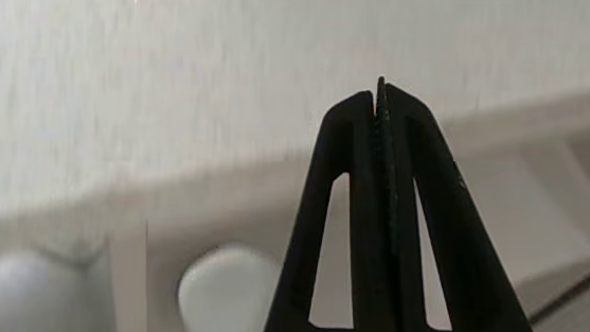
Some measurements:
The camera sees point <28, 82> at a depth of 26.7 cm.
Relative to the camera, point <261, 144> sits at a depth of 27.1 cm.
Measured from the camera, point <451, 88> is 31.0 cm away.
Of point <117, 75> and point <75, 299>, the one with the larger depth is point <75, 299>.
